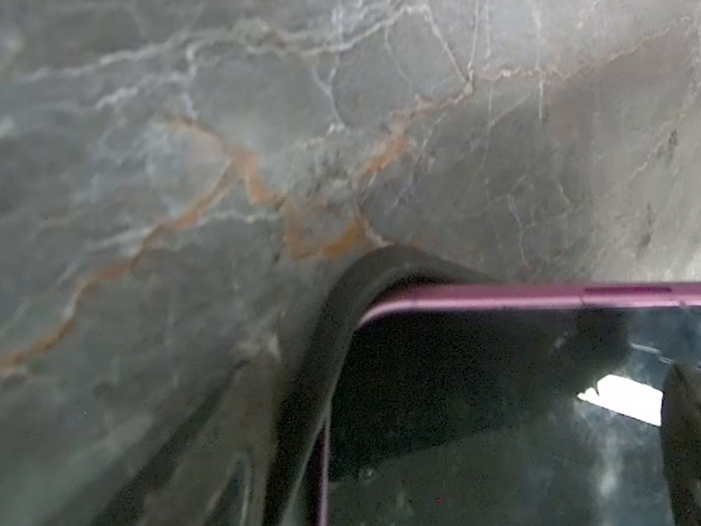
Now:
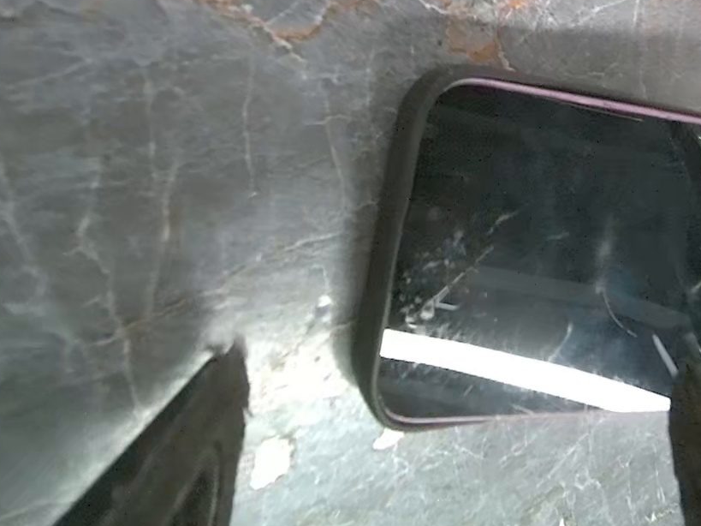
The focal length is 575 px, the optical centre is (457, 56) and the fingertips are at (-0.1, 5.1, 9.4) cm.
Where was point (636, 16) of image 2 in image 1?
[541, 112]
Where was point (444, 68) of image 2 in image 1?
[287, 292]
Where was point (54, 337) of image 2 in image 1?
out of view
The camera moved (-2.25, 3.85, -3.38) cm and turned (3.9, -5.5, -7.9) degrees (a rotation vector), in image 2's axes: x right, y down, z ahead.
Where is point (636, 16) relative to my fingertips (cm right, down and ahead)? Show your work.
Match in image 1: (541, 112)
Lens distortion: small
With the camera's turn undone = (541, 112) rotated by (-3.9, 5.5, 7.9) degrees = (588, 168)
Parallax in y = 168 - 16 = 152 px
Pixels from centre = 168 - 56 = 112 px
Depth = (focal length * move down - pixels from centre * move ahead) / parallax = (575 * 3.85 - 112 * (-3.38)) / 152 = (2213.75 - (-378.56)) / 152 = 2592.31 / 152 = 17.1 cm
Right of the camera = (x - centre x) * depth / focal length = (636 - 457) * 17.1 / 575 = 5.3 cm
Down from the camera = (y - centre y) * depth / focal length = (16 - 56) * 17.1 / 575 = -1.2 cm
From the fingertips = (right, down, depth) - fingertips = (5.3, -1.2, 17.1) - (-0.1, 5.1, 9.4) = (5.4, -6.3, 7.7) cm
Would closing now pinch that exact spot? no
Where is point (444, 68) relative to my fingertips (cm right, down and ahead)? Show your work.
Match in image 1: (287, 292)
Lens distortion: small
With the camera's turn undone = (287, 292) rotated by (-3.9, 5.5, 7.9) degrees = (308, 310)
Parallax in y = 310 - 68 = 242 px
Pixels from centre = 310 - 56 = 254 px
Depth = (focal length * move down - pixels from centre * move ahead) / parallax = (575 * 3.85 - 254 * (-3.38)) / 242 = (2213.75 - (-858.52)) / 242 = 3072.27 / 242 = 12.7 cm
Right of the camera = (x - centre x) * depth / focal length = (444 - 457) * 12.7 / 575 = -0.3 cm
Down from the camera = (y - centre y) * depth / focal length = (68 - 56) * 12.7 / 575 = 0.3 cm
From the fingertips = (right, down, depth) - fingertips = (-0.3, 0.3, 12.7) - (-0.1, 5.1, 9.4) = (-0.2, -4.8, 3.3) cm
Would closing now pinch that exact spot? no
